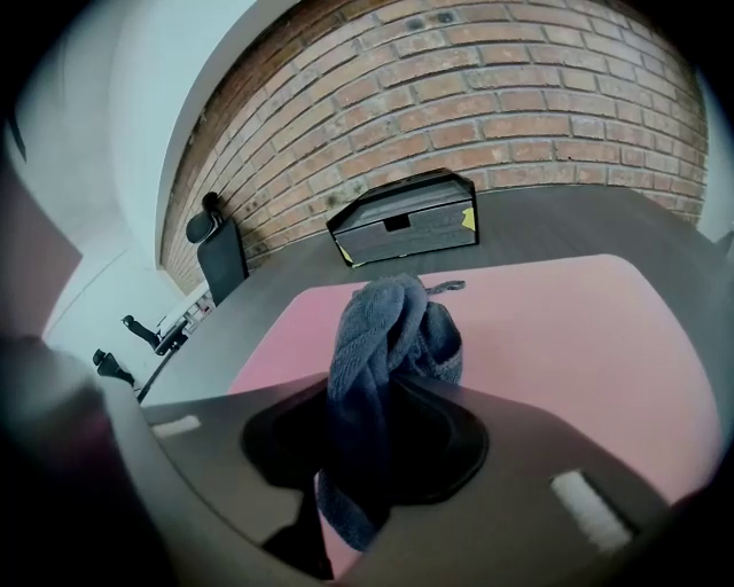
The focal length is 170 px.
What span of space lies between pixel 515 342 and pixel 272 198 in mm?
738

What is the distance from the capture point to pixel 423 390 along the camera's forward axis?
7.2 centimetres

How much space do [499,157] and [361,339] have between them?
487mm

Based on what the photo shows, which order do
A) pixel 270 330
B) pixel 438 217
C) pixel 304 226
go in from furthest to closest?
1. pixel 304 226
2. pixel 270 330
3. pixel 438 217

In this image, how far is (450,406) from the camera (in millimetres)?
58

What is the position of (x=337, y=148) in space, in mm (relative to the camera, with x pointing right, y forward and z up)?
(-80, 386, 372)

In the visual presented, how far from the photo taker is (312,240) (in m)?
0.546

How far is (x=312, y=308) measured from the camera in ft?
0.733

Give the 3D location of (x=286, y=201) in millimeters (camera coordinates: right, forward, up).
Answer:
(-287, 541, 305)

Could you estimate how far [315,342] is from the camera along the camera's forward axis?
0.564 feet

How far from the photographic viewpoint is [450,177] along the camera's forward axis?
26.2 cm

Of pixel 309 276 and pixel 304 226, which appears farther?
pixel 304 226

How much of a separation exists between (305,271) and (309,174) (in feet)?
1.086

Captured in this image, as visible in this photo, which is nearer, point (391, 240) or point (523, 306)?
point (523, 306)

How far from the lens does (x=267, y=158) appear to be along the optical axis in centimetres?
45.0

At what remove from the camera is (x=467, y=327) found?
0.400ft

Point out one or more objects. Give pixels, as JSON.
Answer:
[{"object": "bunched dark-blue cloth", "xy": [384, 333]}]

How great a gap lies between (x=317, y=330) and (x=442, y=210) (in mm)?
201
